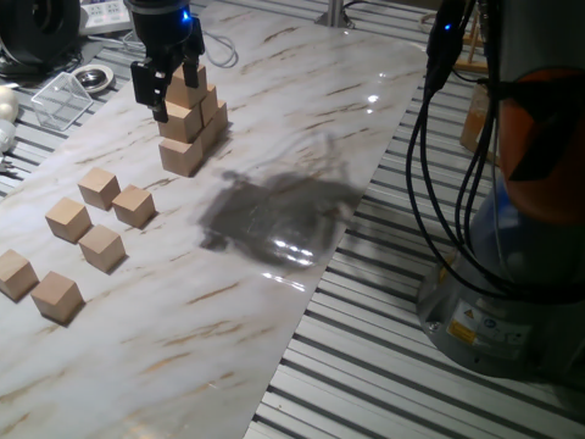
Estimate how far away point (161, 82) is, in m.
0.77
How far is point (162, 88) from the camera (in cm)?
77.5
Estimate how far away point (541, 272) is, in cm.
64.8
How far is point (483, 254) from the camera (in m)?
0.68
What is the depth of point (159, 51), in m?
0.74
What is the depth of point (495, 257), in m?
0.67
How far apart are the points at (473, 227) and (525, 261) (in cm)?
7.3
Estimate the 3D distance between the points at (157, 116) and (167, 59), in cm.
8.3
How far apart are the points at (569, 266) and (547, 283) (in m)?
0.03
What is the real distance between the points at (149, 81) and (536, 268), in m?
0.53
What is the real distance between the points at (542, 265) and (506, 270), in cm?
3.9
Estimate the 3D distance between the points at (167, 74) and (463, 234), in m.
0.44
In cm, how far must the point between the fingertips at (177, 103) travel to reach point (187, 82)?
4.4
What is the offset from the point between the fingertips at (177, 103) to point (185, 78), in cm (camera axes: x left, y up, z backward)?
-1.1, 4.1, -1.8
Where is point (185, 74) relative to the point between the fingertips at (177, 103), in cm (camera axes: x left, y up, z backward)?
-1.1, 4.5, -1.2
